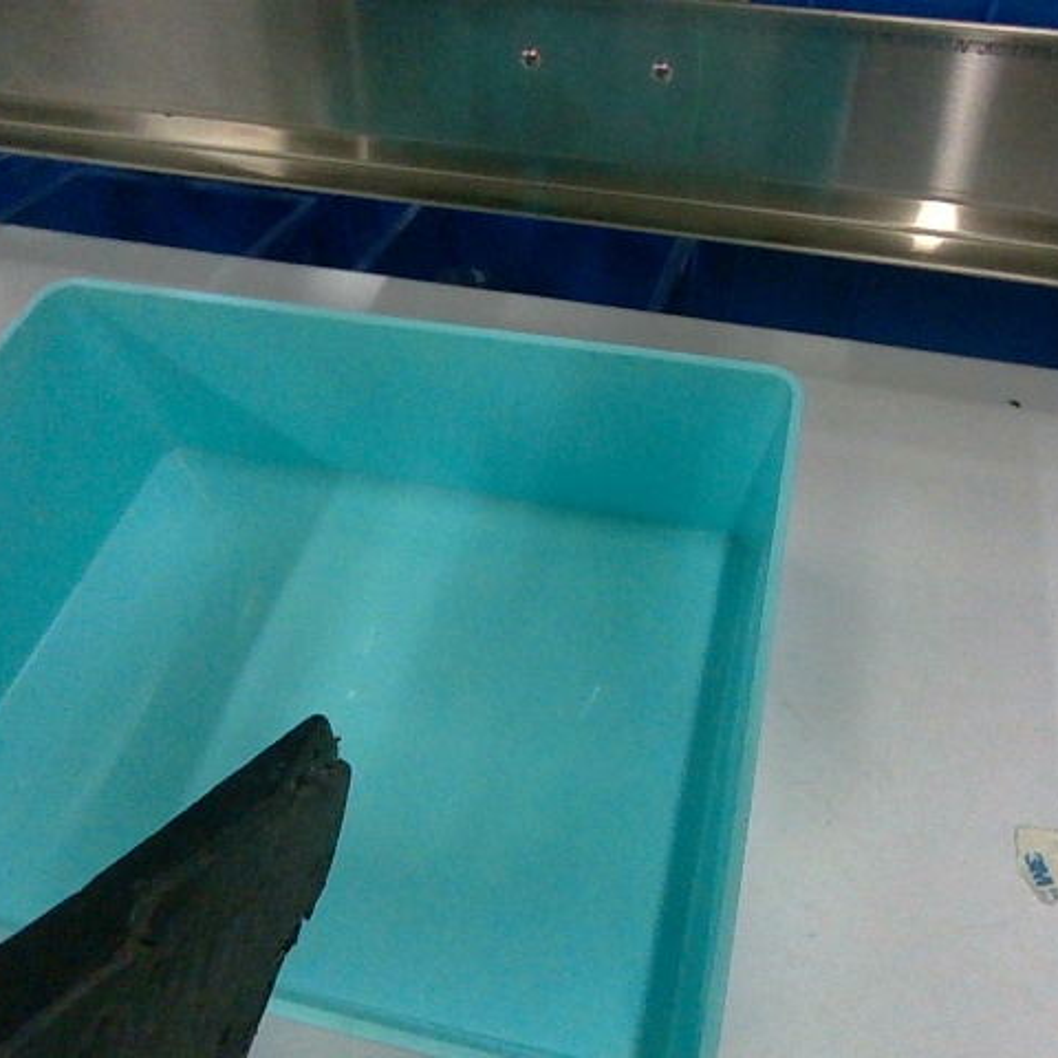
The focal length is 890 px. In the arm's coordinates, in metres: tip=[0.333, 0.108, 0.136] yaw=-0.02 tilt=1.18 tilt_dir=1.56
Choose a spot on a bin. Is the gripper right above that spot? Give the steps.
Bin: pixel (349, 664)
Spot straight below the gripper: (685, 998)
Gap right in the image ≈ -0.137 m
Gap up in the image ≈ 0.139 m
Image right, in the arm's axes = (cos(yaw), sin(yaw)) = (cos(-0.02), sin(-0.02)) = (1.000, -0.020)
Image up, in the arm's axes = (-sin(yaw), cos(yaw)) = (0.020, 1.000)
Move = gap right * image right + gap up * image up = -0.137 * (1.000, -0.020) + 0.139 * (0.020, 1.000) = (-0.134, 0.142) m
Target = tip + move = (0.333, 0.108) + (-0.134, 0.142) = (0.199, 0.250) m
Distance to move = sqrt((-0.134)^2 + 0.142^2) = 0.195 m
Lined up (within 0.02 m)? 0.195 >= 0.02, so no
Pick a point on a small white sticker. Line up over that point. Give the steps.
Small white sticker: pixel (1039, 867)
Spot straight below the gripper: (685, 998)
Gap right in the image ≈ 0.130 m
Gap up in the image ≈ 0.059 m
Image right, in the arm's axes = (cos(yaw), sin(yaw)) = (cos(-0.02), sin(-0.02)) = (1.000, -0.020)
Image up, in the arm's axes = (-sin(yaw), cos(yaw)) = (0.020, 1.000)
Move = gap right * image right + gap up * image up = 0.130 * (1.000, -0.020) + 0.059 * (0.020, 1.000) = (0.131, 0.056) m
Target = tip + move = (0.333, 0.108) + (0.131, 0.056) = (0.464, 0.164) m
Distance to move = sqrt(0.131^2 + 0.056^2) = 0.142 m
Lined up already (within 0.02 m)? 0.142 >= 0.02, so no
